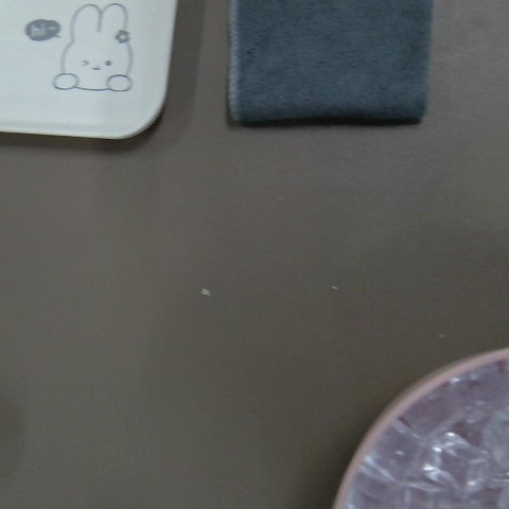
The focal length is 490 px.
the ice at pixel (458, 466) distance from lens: 0.250 m.
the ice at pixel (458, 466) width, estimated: 0.033 m.
